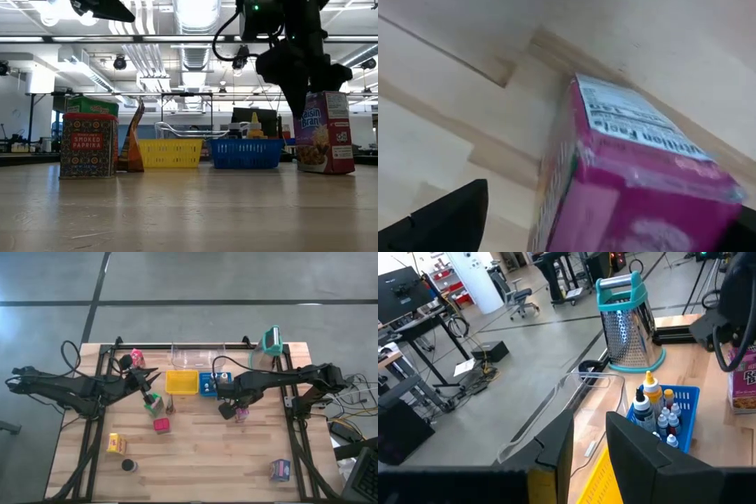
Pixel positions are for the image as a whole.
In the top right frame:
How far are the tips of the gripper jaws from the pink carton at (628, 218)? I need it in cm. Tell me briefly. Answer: The gap from the gripper tips to the pink carton at (628, 218) is around 4.3 cm.
